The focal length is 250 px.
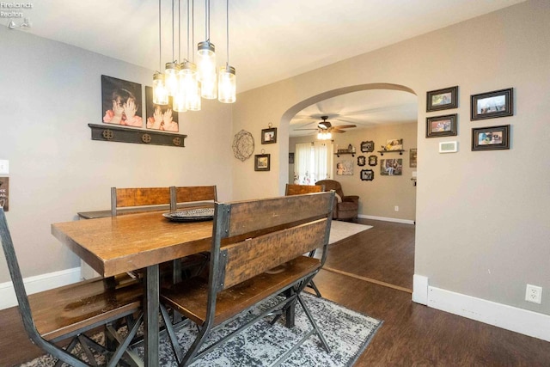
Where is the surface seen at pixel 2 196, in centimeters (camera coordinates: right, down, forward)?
(-218, 10, 203)

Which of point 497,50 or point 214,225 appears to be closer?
point 214,225

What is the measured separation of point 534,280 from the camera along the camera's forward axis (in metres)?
1.72

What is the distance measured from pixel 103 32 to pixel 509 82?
124 inches

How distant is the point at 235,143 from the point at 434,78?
2.49 m

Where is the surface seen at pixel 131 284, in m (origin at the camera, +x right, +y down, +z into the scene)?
(-0.71, 0.50, 1.25)

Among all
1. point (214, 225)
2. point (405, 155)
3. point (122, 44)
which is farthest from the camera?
point (405, 155)

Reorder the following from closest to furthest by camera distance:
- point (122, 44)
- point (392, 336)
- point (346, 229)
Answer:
point (392, 336) → point (122, 44) → point (346, 229)

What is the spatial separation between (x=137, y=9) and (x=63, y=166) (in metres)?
1.53

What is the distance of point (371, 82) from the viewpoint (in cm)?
245

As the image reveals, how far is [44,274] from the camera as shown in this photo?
228 centimetres

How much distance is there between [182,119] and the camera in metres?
3.14

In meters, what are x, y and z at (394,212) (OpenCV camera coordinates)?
(2.81, 0.69, 5.98)

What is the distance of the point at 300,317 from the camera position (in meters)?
1.87

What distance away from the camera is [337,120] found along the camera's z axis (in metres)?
5.61

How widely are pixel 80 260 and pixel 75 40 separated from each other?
2.06 meters

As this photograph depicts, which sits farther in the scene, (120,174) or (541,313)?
(120,174)

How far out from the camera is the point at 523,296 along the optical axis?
1751mm

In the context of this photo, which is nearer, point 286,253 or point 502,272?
point 286,253

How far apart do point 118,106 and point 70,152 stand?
2.10 ft

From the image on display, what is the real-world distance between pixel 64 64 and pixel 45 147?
30.3 inches

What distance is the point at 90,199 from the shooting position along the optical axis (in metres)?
2.49

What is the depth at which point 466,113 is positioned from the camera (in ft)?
6.39
